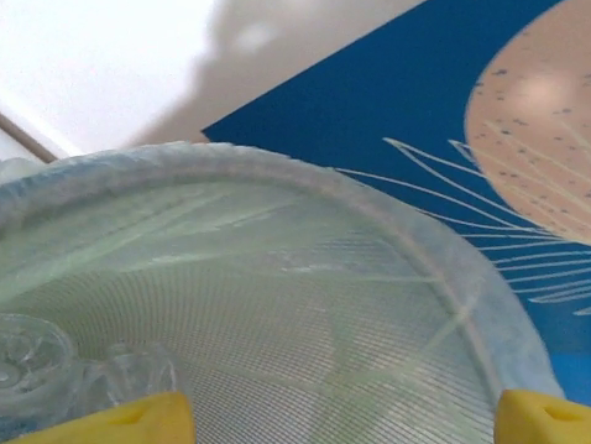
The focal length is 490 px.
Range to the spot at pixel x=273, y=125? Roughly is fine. Approximately 30 centimetres.
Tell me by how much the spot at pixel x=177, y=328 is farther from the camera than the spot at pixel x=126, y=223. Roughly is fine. Close to 13 centimetres.
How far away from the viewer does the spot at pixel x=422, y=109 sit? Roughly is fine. Approximately 26 centimetres.
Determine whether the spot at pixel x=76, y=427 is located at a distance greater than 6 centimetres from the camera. yes
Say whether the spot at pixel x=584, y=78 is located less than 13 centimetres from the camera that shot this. no
